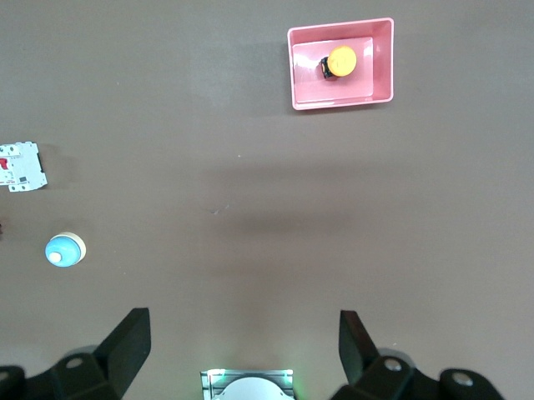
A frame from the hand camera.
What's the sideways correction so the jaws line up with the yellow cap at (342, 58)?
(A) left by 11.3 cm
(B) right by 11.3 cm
B
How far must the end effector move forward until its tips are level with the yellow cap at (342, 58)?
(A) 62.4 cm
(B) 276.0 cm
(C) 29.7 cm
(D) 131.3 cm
C
